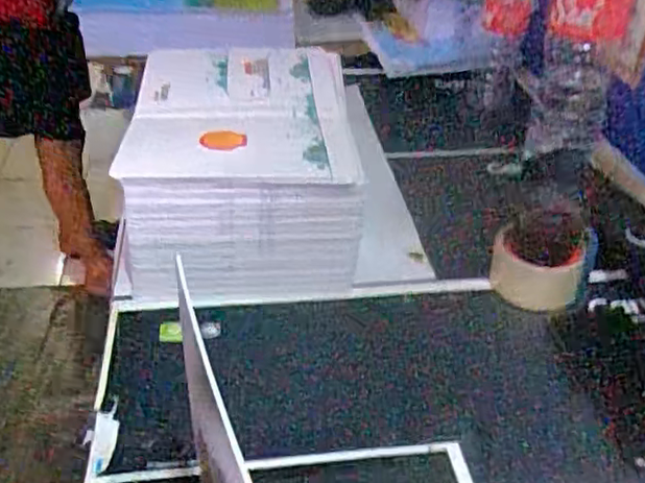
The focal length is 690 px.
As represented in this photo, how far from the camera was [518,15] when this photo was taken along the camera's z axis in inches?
38.50

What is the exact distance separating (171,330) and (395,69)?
644 mm

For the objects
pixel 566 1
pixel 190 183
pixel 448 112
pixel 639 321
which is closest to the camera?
pixel 190 183

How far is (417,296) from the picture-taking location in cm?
68.4

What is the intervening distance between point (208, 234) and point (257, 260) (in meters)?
0.05

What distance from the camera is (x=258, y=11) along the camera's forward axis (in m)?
1.12

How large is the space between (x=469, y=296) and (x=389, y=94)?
0.52 meters

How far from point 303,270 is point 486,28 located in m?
0.57

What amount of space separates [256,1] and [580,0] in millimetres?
520

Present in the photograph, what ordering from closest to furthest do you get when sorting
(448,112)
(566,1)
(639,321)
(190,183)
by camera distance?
1. (190,183)
2. (639,321)
3. (566,1)
4. (448,112)

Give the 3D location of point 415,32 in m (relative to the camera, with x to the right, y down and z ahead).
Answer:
(0.160, -0.357, 1.192)

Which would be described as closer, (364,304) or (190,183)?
(190,183)

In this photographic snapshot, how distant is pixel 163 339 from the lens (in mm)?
630

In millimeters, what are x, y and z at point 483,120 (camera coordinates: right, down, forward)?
(228, -171, 985)

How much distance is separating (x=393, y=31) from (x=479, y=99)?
0.31 m

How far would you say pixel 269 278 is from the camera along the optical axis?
2.155 ft

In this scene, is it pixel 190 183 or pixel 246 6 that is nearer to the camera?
pixel 190 183

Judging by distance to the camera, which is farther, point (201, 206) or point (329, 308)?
point (329, 308)

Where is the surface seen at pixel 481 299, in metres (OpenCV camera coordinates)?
(0.154, 0.057, 0.671)

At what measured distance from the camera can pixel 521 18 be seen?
97.6 cm

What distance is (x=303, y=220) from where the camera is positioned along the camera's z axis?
621 millimetres

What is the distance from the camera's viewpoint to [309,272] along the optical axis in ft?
2.16

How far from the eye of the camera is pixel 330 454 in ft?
1.71
